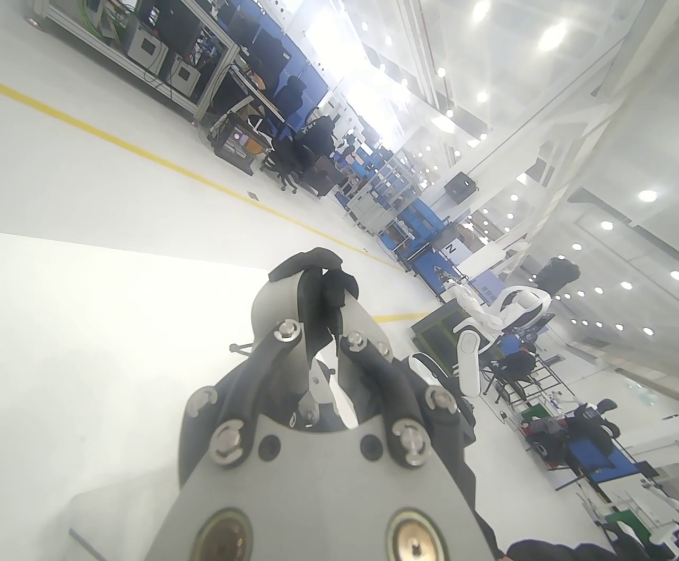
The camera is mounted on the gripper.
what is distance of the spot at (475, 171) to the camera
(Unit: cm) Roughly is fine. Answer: 677 cm.
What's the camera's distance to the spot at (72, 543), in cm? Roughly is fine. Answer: The camera is 19 cm from the spot at (72, 543).
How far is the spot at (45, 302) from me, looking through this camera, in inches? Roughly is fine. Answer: It's roughly 11 in from the lens.
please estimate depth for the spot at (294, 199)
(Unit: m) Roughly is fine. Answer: 3.65 m.
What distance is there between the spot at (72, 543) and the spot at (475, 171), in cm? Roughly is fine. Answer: Just about 860 cm.
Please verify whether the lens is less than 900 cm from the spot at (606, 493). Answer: yes
